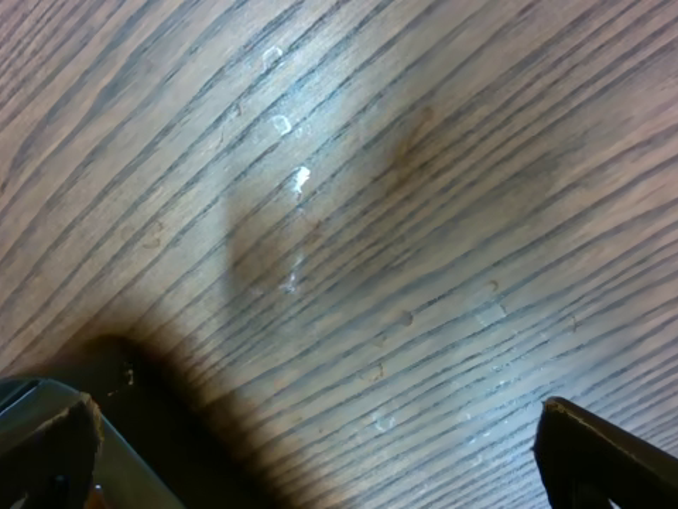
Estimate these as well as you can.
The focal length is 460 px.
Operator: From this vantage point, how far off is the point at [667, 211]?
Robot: roughly 15.4 cm
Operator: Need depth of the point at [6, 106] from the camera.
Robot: roughly 15.5 cm
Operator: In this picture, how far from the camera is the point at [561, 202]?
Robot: roughly 15.5 cm
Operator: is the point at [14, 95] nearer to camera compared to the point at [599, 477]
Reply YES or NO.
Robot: NO
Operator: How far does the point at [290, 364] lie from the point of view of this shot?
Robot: roughly 17.6 cm
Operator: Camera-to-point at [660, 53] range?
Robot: roughly 14.2 cm
